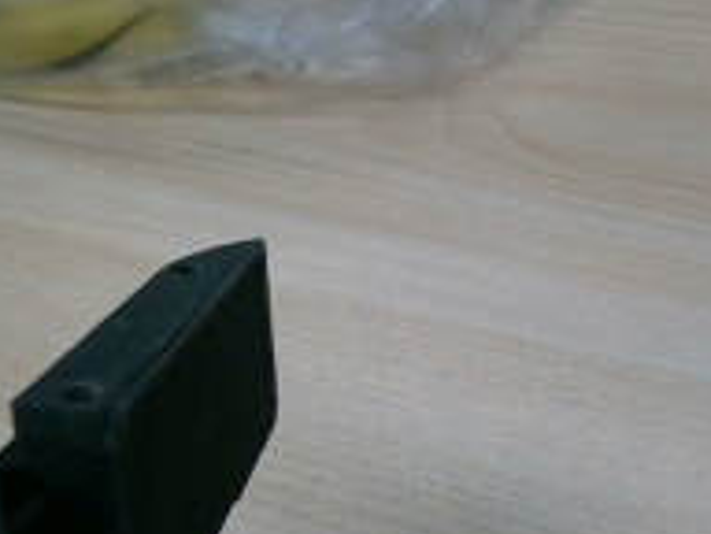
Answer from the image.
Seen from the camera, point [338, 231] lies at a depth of 18.2 centimeters.
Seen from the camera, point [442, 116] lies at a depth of 20.2 centimeters.
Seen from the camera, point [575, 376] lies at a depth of 14.2 centimeters.
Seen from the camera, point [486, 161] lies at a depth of 18.7 centimeters.
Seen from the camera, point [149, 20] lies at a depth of 24.4 centimeters.
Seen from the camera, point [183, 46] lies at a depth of 23.7 centimeters.
